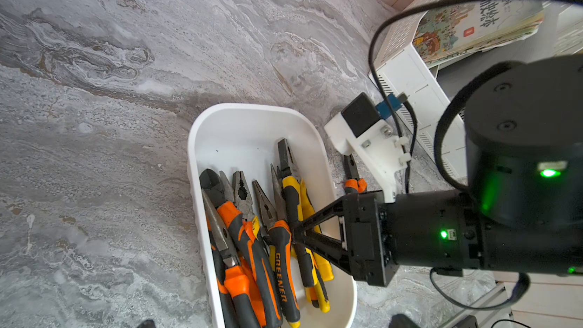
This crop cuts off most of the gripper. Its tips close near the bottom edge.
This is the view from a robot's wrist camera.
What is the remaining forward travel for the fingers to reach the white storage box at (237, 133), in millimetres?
210 millimetres in the pointing direction.
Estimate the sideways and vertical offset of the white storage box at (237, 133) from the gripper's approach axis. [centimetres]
Move 4 centimetres to the left and 2 centimetres up.
